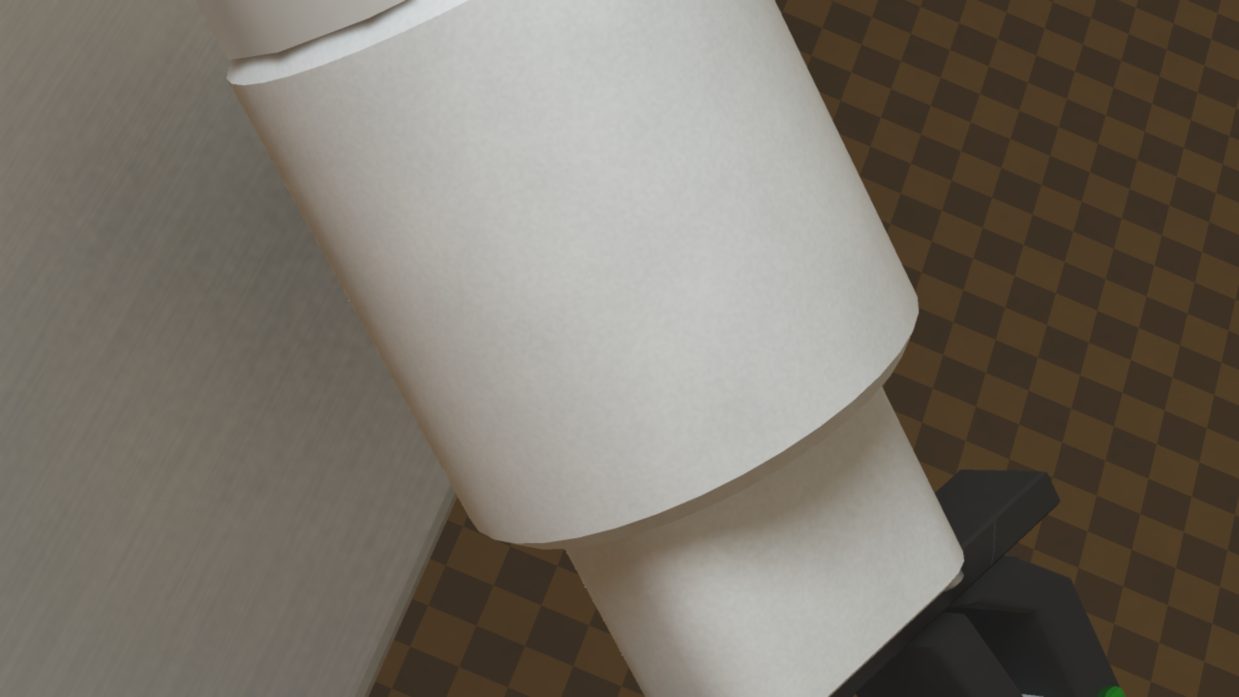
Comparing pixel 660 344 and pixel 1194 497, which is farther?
pixel 1194 497

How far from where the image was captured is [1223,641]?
1.773m

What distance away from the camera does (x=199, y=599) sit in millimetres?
673

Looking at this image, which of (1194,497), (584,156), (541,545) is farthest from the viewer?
(1194,497)

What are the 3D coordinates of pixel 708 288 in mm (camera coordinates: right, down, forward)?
(11, -7, 342)

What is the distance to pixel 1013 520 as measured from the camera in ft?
1.322

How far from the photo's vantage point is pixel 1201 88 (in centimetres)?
207.6

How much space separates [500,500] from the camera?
0.360m

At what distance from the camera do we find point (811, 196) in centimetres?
35.1

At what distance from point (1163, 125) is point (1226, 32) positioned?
0.418 feet

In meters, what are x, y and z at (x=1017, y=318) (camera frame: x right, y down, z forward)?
(0.271, -0.020, 1.893)

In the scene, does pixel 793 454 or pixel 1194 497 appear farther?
pixel 1194 497

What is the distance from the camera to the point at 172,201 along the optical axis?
2.438 feet

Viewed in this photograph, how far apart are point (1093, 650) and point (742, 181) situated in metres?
0.105

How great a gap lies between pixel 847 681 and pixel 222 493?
33.5cm

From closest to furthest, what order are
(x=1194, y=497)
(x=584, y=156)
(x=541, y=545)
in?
(x=584, y=156)
(x=541, y=545)
(x=1194, y=497)

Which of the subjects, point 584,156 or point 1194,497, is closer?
point 584,156

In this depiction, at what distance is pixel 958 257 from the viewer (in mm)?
1912

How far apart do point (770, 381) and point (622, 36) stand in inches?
1.86

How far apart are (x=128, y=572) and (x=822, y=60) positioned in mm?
1372

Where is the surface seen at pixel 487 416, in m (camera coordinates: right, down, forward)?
(-0.017, 0.009, 0.352)

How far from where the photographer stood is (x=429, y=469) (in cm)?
71.2

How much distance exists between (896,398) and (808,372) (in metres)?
1.484
